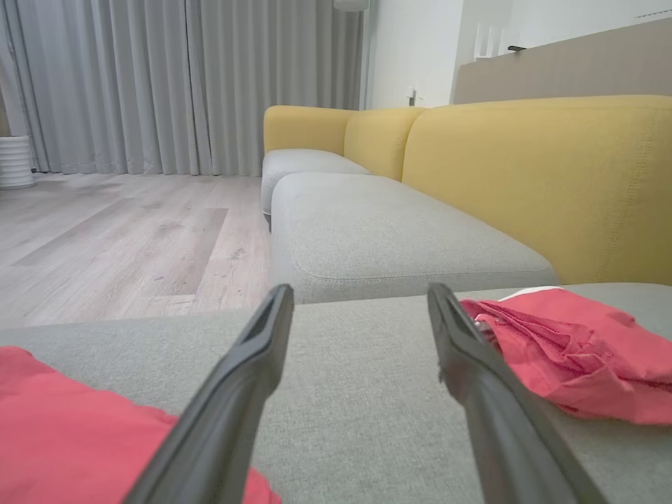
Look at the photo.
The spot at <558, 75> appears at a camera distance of 43.9 in.
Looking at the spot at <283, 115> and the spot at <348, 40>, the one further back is the spot at <348, 40>.
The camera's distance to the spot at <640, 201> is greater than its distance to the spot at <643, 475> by 16.0 in.
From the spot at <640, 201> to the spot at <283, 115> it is 97.1 in.
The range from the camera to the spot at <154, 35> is 118.5 in.
